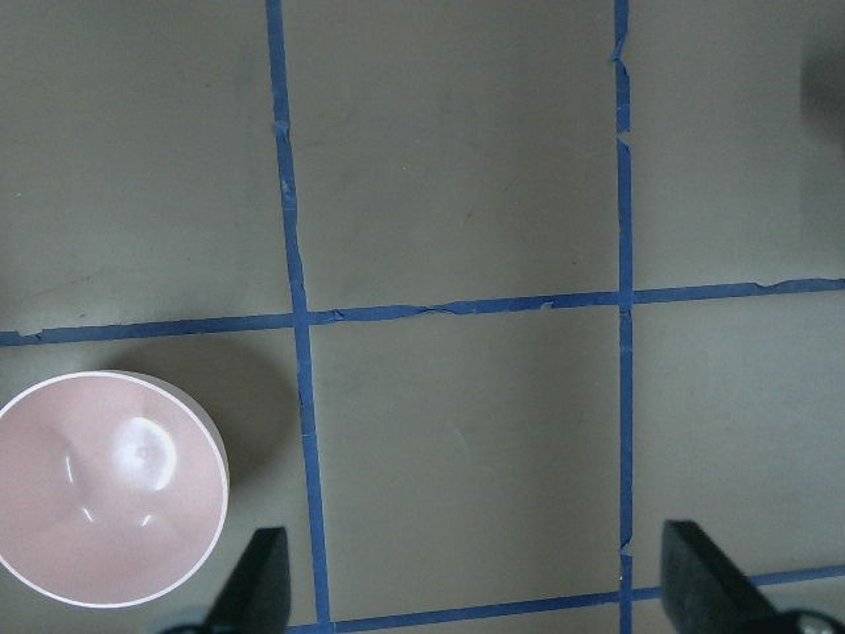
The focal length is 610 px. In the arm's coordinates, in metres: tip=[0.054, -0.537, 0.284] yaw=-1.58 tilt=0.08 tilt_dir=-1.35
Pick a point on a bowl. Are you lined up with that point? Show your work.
Bowl: at (115, 478)
Spot straight below the gripper: (411, 370)
Error right in the image ≈ -0.210 m
Error up in the image ≈ -0.073 m
Image right, in the arm's axes = (cos(yaw), sin(yaw)) = (cos(-1.58), sin(-1.58)) = (-0.009, -1.000)
Image up, in the arm's axes = (-sin(yaw), cos(yaw)) = (1.000, -0.009)
Move = error right × image right + error up × image up = -0.210 × (-0.009, -1.000) + (-0.073) × (1.000, -0.009) = (-0.071, 0.211) m
Target = tip + move = (0.054, -0.537) + (-0.071, 0.211) = (-0.017, -0.326) m
Length of the move = √((-0.071)² + 0.211²) = 0.223 m
Lined up (within 0.02 m)? 0.223 ≥ 0.02, so no
